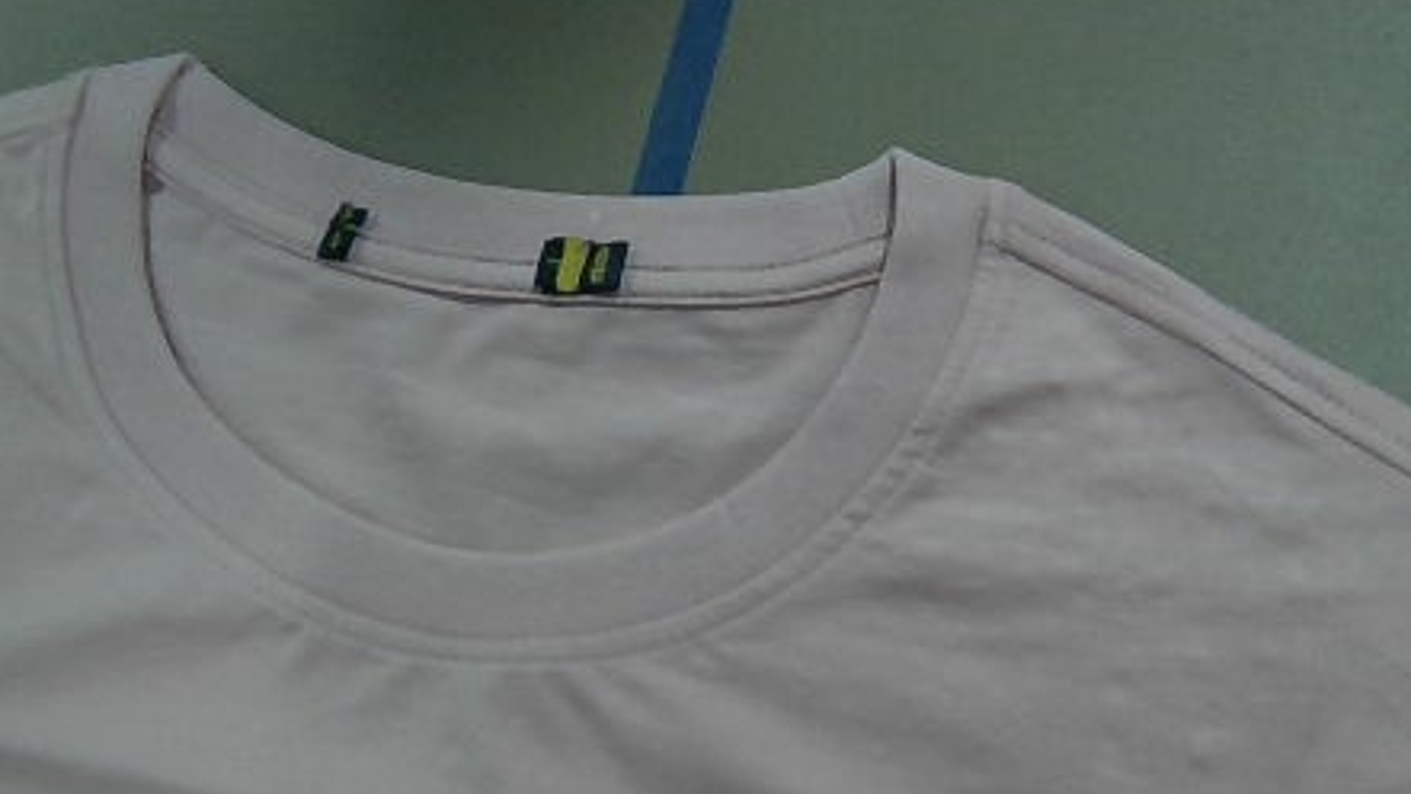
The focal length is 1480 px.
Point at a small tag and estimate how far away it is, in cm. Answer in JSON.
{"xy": [574, 267], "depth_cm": 28.7}
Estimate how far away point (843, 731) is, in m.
0.250
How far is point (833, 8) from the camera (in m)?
0.301
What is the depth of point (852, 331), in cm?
27.5
